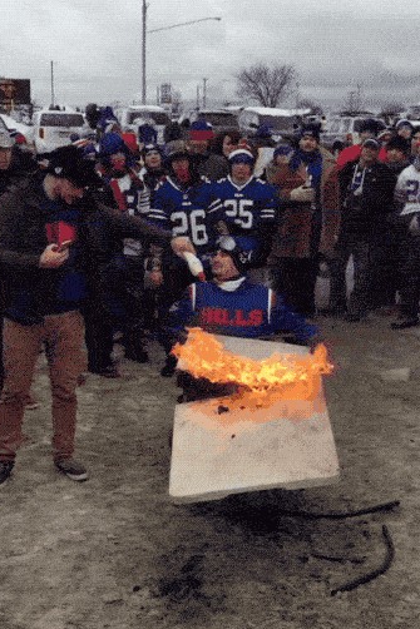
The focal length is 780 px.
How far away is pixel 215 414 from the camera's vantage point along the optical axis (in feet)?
14.1

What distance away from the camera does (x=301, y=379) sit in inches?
174

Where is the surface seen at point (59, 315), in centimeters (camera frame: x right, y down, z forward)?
(-97, 0, 503)

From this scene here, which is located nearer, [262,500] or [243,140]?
[262,500]

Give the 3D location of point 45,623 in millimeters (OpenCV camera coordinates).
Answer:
(-766, 1441, 3671)

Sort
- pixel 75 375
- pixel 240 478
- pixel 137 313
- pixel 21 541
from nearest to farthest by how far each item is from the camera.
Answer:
pixel 240 478 < pixel 21 541 < pixel 75 375 < pixel 137 313

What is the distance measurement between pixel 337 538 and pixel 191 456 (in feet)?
3.80

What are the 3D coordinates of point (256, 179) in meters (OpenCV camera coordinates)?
(0.46, -1.32, 7.66)

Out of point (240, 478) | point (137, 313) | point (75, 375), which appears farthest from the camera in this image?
point (137, 313)

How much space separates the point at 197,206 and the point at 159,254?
63 cm

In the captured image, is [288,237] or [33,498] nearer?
[33,498]

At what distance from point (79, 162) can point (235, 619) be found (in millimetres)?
2766

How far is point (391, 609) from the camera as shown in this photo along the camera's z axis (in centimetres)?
379

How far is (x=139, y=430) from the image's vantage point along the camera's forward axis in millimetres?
6145

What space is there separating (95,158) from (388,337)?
3.90 m

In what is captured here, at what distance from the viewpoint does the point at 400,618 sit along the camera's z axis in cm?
372

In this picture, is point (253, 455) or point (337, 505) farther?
point (337, 505)

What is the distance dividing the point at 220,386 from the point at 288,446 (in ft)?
2.84

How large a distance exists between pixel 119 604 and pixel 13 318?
6.51 ft

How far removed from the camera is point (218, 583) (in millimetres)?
4002

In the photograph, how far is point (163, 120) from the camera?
93.4ft

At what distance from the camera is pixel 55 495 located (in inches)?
197

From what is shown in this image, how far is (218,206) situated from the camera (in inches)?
292
